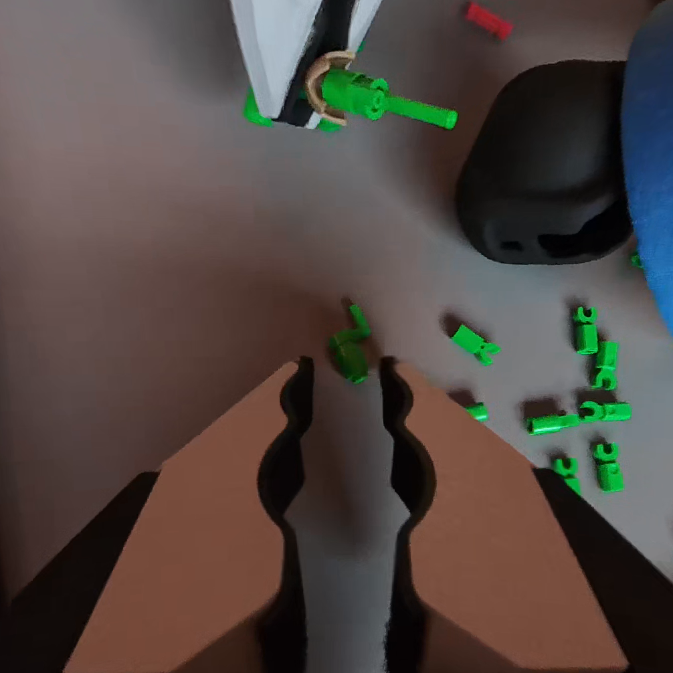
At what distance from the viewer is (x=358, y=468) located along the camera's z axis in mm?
150

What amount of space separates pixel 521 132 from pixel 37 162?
5.24 inches

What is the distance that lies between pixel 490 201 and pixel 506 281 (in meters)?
0.033

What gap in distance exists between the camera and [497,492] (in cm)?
8.6

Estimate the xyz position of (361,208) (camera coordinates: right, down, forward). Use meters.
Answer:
(0.008, -0.037, 0.171)

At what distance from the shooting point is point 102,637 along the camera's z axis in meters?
0.064

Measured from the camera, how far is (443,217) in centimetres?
17.2

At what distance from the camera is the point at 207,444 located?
0.100 metres

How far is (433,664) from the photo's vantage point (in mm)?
66

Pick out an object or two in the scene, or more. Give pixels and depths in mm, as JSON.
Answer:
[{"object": "black rounded case", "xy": [544, 164], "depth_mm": 133}, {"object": "tabletop", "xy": [130, 220], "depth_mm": 164}, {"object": "red pin", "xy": [487, 20], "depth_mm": 187}]

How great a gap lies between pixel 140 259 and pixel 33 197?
34mm

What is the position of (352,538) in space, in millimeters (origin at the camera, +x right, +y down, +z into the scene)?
(5, 58, 144)

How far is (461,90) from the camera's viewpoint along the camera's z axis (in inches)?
7.25

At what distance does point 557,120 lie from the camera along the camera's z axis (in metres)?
0.132
